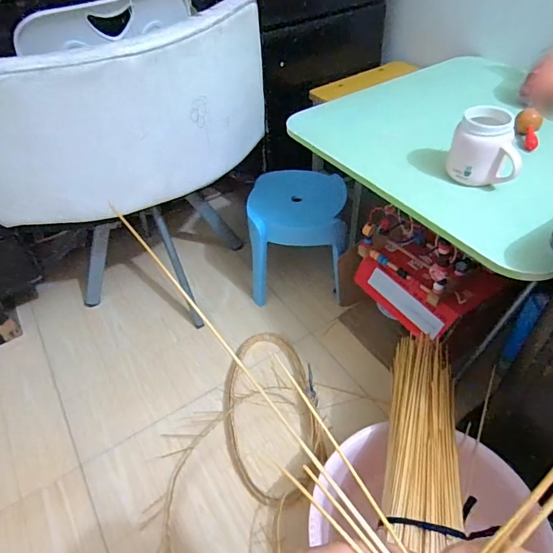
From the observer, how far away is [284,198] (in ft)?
3.490

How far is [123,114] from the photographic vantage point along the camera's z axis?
2.367ft

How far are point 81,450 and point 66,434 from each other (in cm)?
5.4

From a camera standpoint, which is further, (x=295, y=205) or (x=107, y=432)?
(x=295, y=205)

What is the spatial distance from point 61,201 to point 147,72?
1.014 ft

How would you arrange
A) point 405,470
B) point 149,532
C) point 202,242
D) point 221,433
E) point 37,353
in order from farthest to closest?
point 202,242 > point 37,353 > point 221,433 > point 149,532 > point 405,470

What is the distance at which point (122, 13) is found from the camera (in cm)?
75.6

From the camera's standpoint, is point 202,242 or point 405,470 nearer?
point 405,470

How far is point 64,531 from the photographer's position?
76.3 cm

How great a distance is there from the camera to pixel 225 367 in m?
0.990

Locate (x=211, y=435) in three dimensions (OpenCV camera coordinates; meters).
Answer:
(-0.135, 0.328, 0.878)

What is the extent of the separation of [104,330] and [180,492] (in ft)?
1.588

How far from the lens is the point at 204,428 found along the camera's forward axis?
892 millimetres

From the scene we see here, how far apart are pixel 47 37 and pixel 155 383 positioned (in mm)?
719

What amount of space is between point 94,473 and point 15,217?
531mm

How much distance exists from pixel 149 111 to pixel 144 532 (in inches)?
29.41

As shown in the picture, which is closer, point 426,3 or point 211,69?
point 211,69

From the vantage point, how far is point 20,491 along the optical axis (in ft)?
2.666

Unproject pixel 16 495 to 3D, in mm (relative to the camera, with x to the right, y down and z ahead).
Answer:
(-495, 417, 810)

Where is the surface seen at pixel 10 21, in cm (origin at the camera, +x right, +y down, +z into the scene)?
(-45.3, -43.4, 72.5)

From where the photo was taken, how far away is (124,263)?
127.1cm

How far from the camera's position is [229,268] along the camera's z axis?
1240mm

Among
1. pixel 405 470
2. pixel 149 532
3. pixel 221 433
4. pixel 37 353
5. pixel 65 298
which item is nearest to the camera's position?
pixel 405 470
